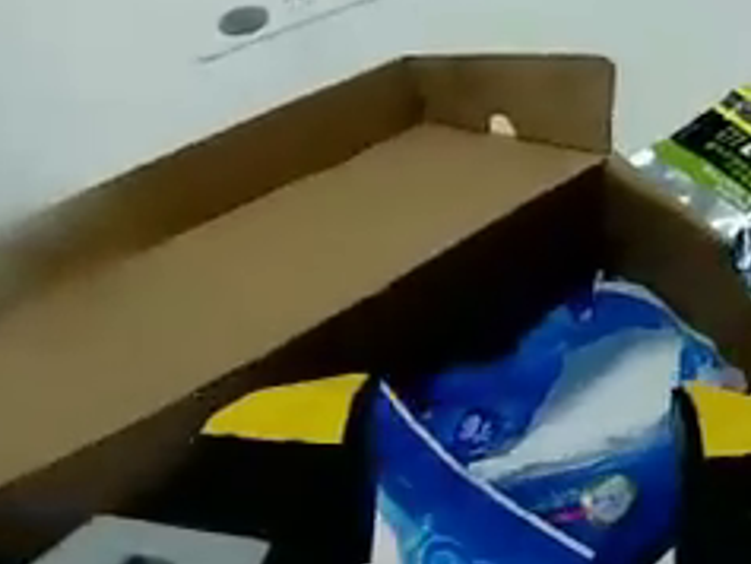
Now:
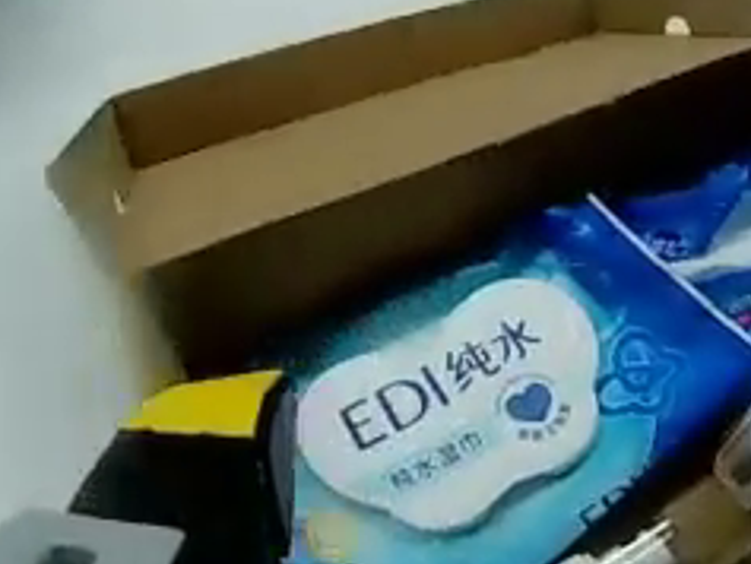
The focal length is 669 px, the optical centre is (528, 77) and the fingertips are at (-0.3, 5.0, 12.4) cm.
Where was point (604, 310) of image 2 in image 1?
[408, 517]
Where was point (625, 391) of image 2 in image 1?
out of view
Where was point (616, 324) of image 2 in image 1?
[422, 533]
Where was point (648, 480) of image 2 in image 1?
out of view
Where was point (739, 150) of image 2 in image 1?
[573, 289]
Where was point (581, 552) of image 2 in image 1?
out of view
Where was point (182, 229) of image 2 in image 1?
out of view
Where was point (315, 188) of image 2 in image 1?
[117, 395]
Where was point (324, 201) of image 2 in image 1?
[121, 424]
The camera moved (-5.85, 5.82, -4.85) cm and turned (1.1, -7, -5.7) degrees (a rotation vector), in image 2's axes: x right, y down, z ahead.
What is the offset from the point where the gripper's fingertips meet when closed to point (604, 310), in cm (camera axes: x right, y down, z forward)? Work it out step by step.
Match in image 1: (408, 517)
Lens distortion: too large to triangulate
Depth by eye ≈ 23.2 cm
Right of the camera ≈ 2.8 cm
Down from the camera ≈ 8.5 cm
Offset = (right, down, depth) − fingertips = (2.8, 8.5, 23.2) − (-0.3, 5.0, 12.4) = (3.1, 3.5, 10.8) cm
Between the fingers? no
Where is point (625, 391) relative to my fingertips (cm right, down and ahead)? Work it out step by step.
Match in image 1: out of view, so can't triangulate
Depth by eye ≈ 20.7 cm
Right of the camera ≈ 3.3 cm
Down from the camera ≈ 10.6 cm
Offset = (right, down, depth) − fingertips = (3.3, 10.6, 20.7) − (-0.3, 5.0, 12.4) = (3.6, 5.6, 8.3) cm
Between the fingers? no
